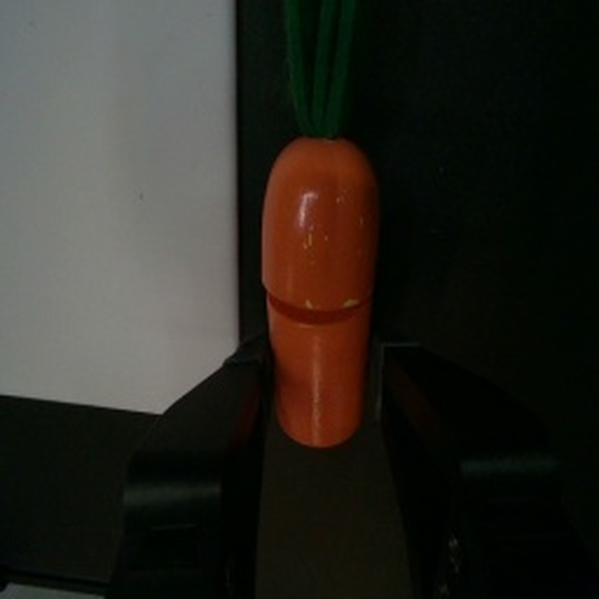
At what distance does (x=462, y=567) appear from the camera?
0.074 meters

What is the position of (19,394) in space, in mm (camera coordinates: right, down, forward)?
(-129, 33, 166)

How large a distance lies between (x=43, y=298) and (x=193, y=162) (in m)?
0.081

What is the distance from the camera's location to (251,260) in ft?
0.434

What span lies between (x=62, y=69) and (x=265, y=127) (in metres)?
0.070

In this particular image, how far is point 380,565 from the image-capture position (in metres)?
0.169

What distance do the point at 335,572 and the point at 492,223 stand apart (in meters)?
0.137

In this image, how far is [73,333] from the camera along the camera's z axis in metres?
0.152

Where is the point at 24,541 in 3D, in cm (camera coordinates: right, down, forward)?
(-15.0, 9.9, 19.7)

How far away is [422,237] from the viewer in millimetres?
122

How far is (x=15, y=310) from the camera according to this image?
15.3 cm

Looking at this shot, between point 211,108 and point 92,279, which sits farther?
point 92,279

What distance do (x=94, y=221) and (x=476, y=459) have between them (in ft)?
0.445

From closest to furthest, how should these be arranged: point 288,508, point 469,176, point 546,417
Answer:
point 469,176 → point 546,417 → point 288,508

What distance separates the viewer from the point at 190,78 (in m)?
0.116

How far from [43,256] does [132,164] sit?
0.051 m

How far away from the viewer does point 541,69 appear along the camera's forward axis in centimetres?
10.4

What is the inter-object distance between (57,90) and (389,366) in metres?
0.129

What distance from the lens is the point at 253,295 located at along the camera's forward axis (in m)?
0.136

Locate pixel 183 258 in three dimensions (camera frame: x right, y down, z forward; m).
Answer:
(-0.043, -0.011, 0.135)

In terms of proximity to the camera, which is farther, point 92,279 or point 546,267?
point 92,279

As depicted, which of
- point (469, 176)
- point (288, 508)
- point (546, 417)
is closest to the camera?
point (469, 176)
